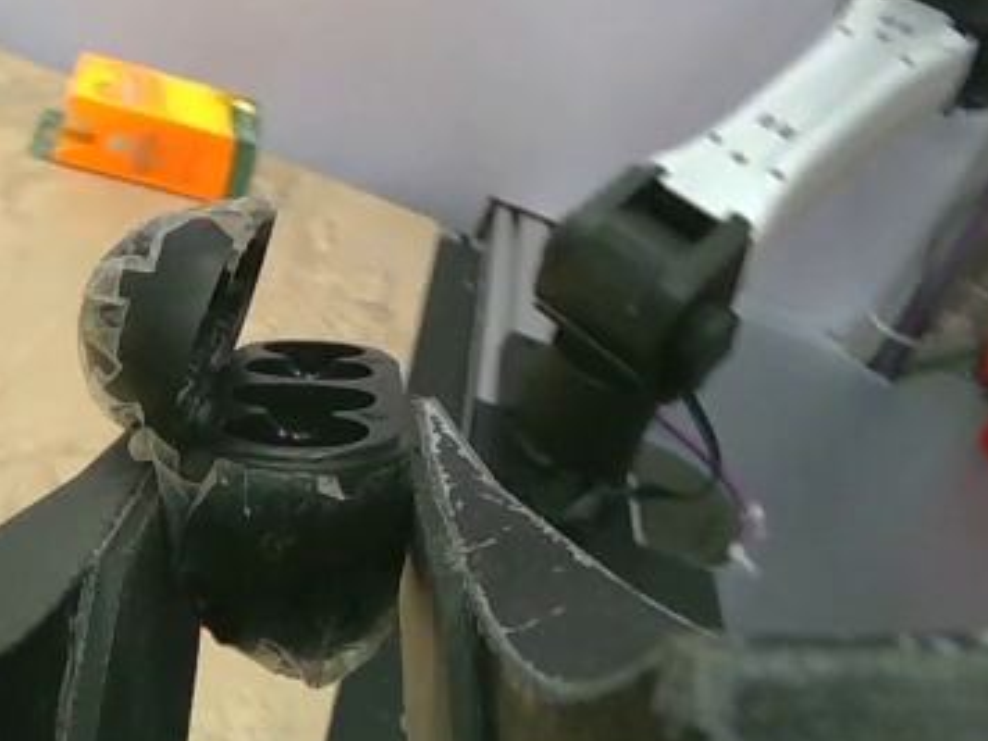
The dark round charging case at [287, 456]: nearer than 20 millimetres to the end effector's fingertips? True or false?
false
